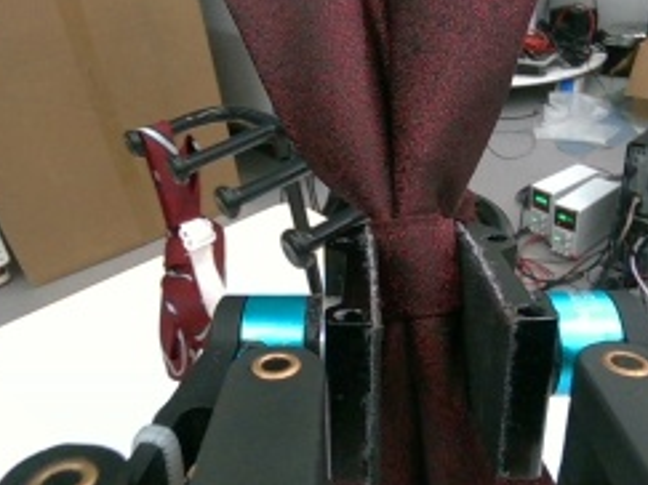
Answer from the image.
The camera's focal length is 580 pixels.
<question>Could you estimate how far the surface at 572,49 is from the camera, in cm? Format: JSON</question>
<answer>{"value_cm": 271}</answer>
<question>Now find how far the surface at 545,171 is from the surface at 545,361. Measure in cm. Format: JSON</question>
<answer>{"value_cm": 215}</answer>
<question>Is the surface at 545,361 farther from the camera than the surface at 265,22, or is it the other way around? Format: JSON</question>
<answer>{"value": "surface at 265,22"}</answer>
